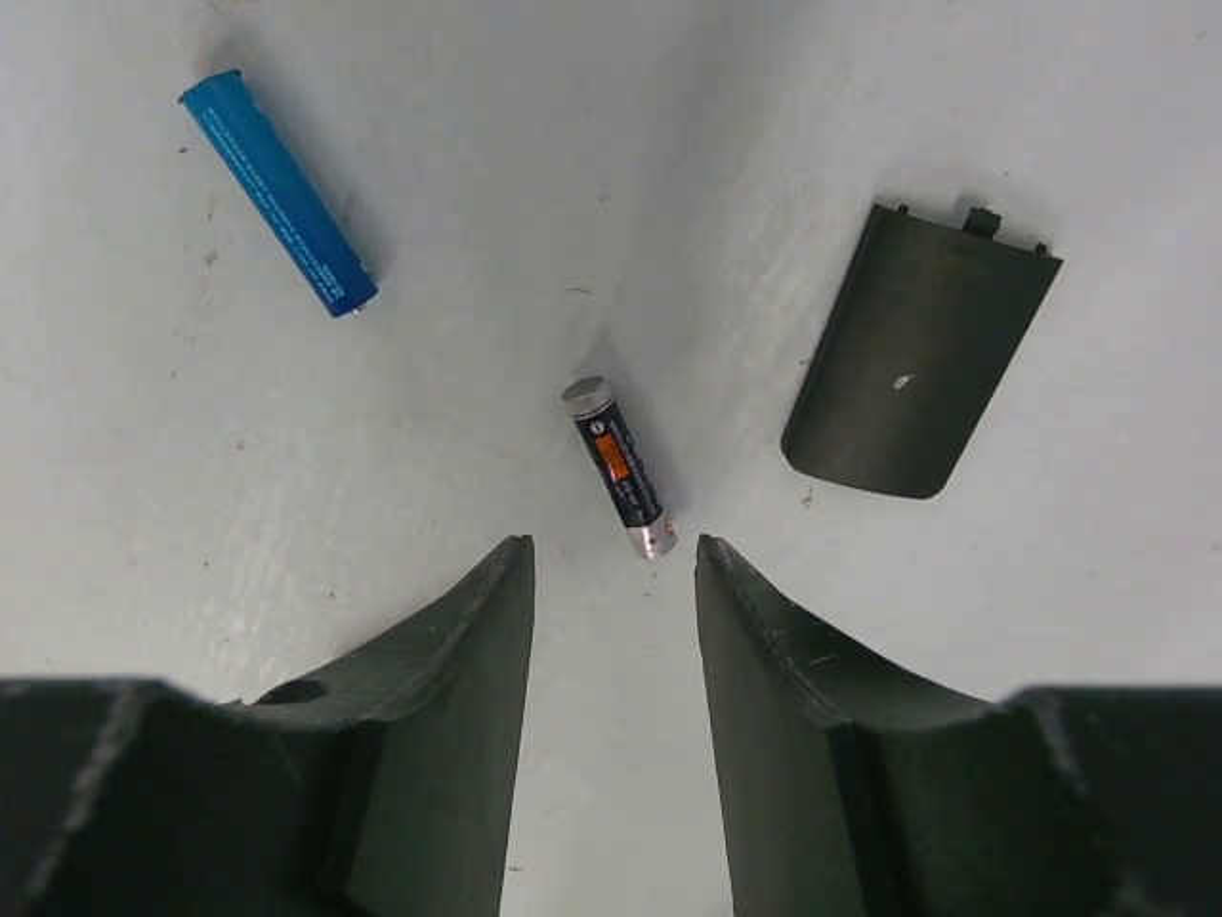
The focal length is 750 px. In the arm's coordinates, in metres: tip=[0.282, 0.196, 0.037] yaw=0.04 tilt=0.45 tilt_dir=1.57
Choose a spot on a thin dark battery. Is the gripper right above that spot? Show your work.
Thin dark battery: pixel (592, 405)
Where the gripper would land: (612, 513)
Gap right in the image ≈ -0.004 m
Gap up in the image ≈ 0.025 m
Image right, in the arm's axes = (cos(yaw), sin(yaw)) = (cos(0.04), sin(0.04)) = (0.999, 0.040)
Image up, in the arm's axes = (-sin(yaw), cos(yaw)) = (-0.040, 0.999)
Move = gap right * image right + gap up * image up = -0.004 * (0.999, 0.040) + 0.025 * (-0.040, 0.999) = (-0.005, 0.025) m
New position = tip + move = (0.282, 0.196) + (-0.005, 0.025) = (0.277, 0.221) m
Length of the move = sqrt((-0.005)^2 + 0.025^2) = 0.025 m
Lined up (within 0.02 m)? 0.025 >= 0.02, so no
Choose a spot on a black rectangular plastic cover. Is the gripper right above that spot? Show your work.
Black rectangular plastic cover: pixel (936, 306)
Where the gripper would land: (612, 513)
Gap right in the image ≈ 0.063 m
Gap up in the image ≈ 0.045 m
Image right, in the arm's axes = (cos(yaw), sin(yaw)) = (cos(0.04), sin(0.04)) = (0.999, 0.040)
Image up, in the arm's axes = (-sin(yaw), cos(yaw)) = (-0.040, 0.999)
Move = gap right * image right + gap up * image up = 0.063 * (0.999, 0.040) + 0.045 * (-0.040, 0.999) = (0.061, 0.047) m
New position = tip + move = (0.282, 0.196) + (0.061, 0.047) = (0.343, 0.243) m
Length of the move = sqrt(0.061^2 + 0.047^2) = 0.077 m
Lined up (within 0.02 m)? 0.077 >= 0.02, so no
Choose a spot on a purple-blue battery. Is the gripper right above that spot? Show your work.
Purple-blue battery: pixel (222, 106)
Where the gripper would land: (612, 513)
Gap right in the image ≈ -0.064 m
Gap up in the image ≈ 0.082 m
Image right, in the arm's axes = (cos(yaw), sin(yaw)) = (cos(0.04), sin(0.04)) = (0.999, 0.040)
Image up, in the arm's axes = (-sin(yaw), cos(yaw)) = (-0.040, 0.999)
Move = gap right * image right + gap up * image up = -0.064 * (0.999, 0.040) + 0.082 * (-0.040, 0.999) = (-0.067, 0.079) m
New position = tip + move = (0.282, 0.196) + (-0.067, 0.079) = (0.215, 0.275) m
Length of the move = sqrt((-0.067)^2 + 0.079^2) = 0.104 m
Lined up (within 0.02 m)? 0.104 >= 0.02, so no
